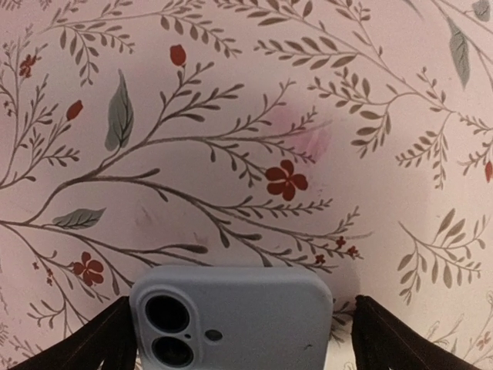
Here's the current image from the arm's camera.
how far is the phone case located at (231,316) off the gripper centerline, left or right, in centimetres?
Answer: left by 0.5 cm
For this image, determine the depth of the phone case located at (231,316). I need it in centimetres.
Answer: 8.4 cm
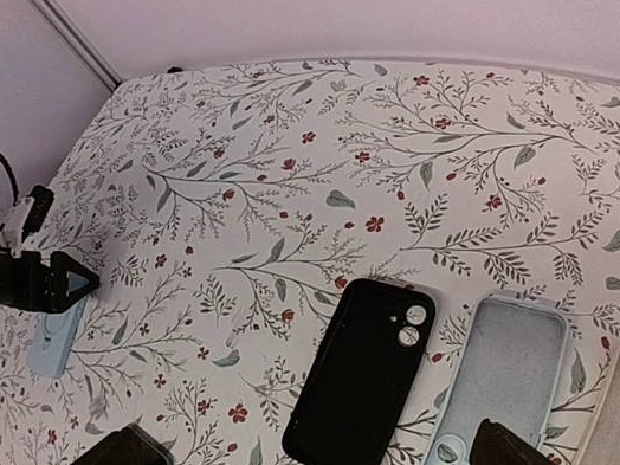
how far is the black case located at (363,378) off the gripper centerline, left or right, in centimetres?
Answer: right by 4.7 cm
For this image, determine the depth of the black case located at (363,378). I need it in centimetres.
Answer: 28.9 cm
